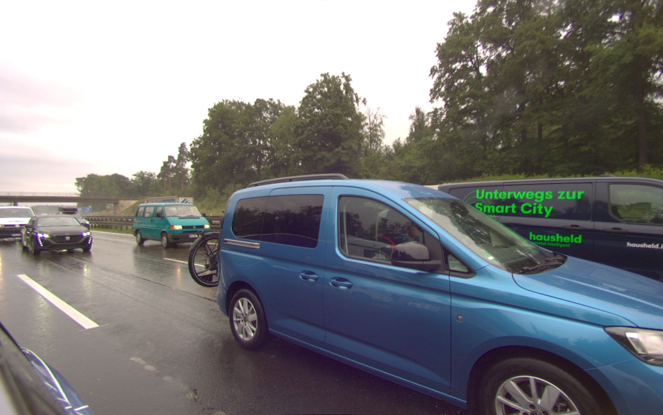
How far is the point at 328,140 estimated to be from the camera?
183 ft

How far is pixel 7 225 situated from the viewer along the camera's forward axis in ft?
60.5

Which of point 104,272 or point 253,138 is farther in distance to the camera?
point 253,138

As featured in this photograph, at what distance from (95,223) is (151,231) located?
2255 cm

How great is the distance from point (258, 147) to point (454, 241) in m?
76.2

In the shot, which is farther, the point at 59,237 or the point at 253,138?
the point at 253,138

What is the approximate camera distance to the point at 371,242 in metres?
3.81

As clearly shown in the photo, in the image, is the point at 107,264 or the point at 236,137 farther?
the point at 236,137

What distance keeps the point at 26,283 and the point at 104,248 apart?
7.75 m

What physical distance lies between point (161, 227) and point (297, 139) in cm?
4446

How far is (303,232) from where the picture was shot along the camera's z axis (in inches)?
124

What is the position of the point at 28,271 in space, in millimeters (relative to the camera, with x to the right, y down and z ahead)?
(-7700, 1647, 8913)

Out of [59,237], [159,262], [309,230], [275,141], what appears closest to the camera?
[309,230]

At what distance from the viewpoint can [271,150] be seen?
7680cm

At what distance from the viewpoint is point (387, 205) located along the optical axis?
8.82 ft

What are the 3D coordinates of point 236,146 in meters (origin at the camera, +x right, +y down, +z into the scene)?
(-20.62, -13.37, 79.19)

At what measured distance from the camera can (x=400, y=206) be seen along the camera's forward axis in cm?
269

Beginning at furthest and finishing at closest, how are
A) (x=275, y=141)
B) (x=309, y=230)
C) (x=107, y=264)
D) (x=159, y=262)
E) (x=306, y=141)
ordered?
(x=275, y=141), (x=306, y=141), (x=159, y=262), (x=107, y=264), (x=309, y=230)

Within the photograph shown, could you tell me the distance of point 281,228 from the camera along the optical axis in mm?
3206

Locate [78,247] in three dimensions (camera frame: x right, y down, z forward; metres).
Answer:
(-9.63, 1.53, 13.38)

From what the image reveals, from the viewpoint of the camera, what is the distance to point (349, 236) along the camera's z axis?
11.4 feet

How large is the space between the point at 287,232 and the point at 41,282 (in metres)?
7.31

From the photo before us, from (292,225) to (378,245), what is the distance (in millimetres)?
1091
